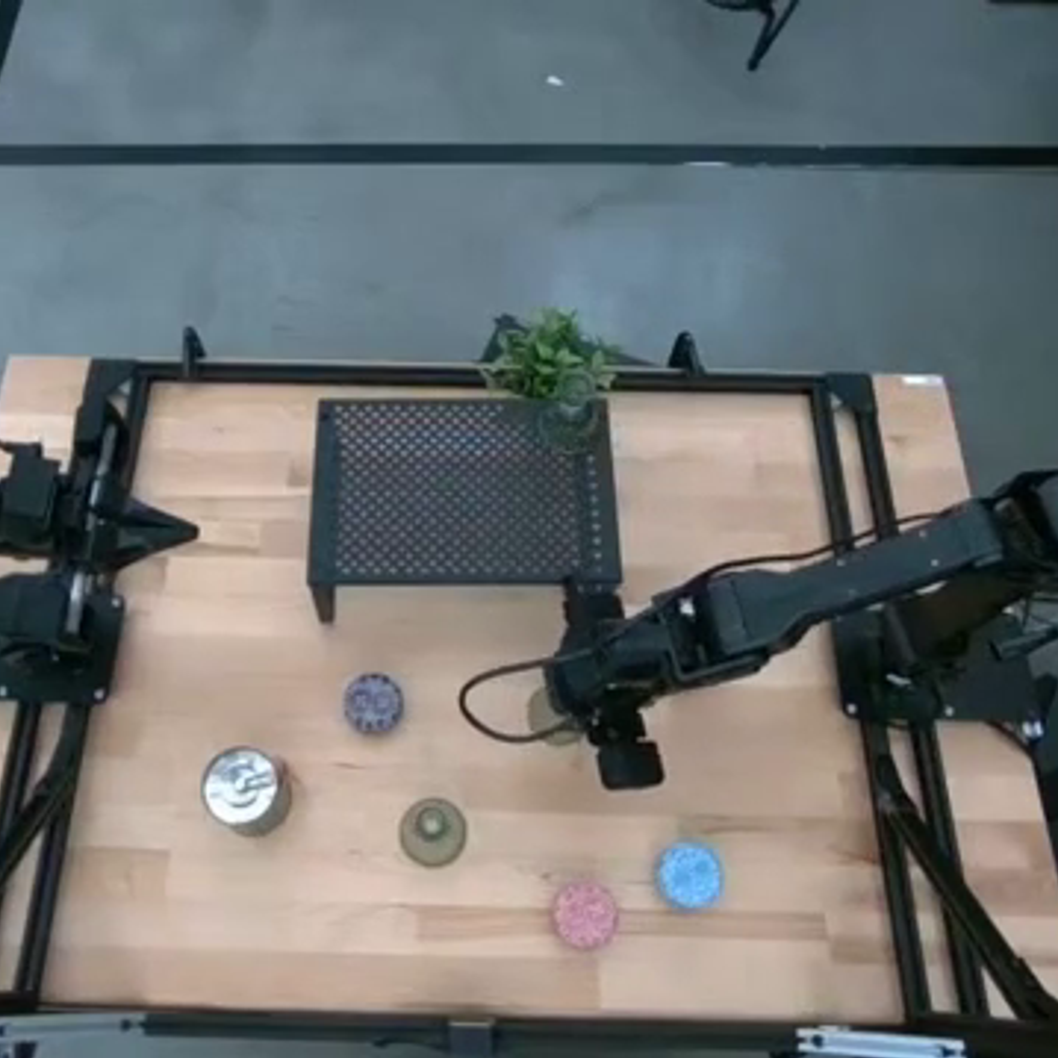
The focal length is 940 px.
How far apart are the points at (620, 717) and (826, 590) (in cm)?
24.1
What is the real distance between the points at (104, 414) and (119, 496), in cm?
6.6
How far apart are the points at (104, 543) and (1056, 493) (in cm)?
69.8
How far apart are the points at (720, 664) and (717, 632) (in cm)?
2.6
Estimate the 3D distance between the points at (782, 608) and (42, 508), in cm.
54.4
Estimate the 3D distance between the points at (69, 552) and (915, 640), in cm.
75.4
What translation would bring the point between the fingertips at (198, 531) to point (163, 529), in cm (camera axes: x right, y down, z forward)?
-2.9, -0.2, 0.5
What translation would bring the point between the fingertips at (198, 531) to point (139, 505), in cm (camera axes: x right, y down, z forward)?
-4.2, -2.0, -0.9
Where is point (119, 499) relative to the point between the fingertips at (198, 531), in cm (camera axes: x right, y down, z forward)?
-5.6, -2.4, -1.6
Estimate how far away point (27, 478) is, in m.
0.645
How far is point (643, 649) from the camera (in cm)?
74.9
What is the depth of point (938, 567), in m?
0.669
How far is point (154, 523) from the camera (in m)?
0.718
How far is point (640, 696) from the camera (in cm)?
83.4
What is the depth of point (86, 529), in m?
0.716
